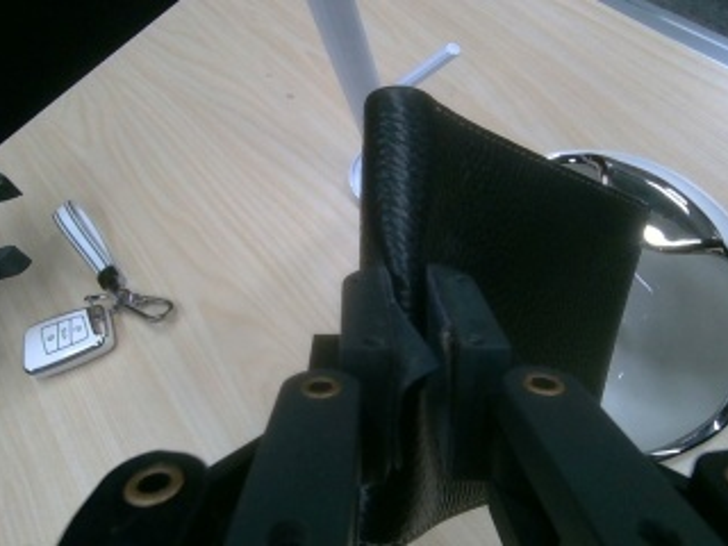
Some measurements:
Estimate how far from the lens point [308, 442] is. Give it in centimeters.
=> ~6.1 centimeters
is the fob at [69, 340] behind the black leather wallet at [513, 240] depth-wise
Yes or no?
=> Yes
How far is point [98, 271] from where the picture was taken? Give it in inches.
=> ~14.5 inches
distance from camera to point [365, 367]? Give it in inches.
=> ~3.1 inches
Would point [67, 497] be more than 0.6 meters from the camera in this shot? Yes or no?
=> No
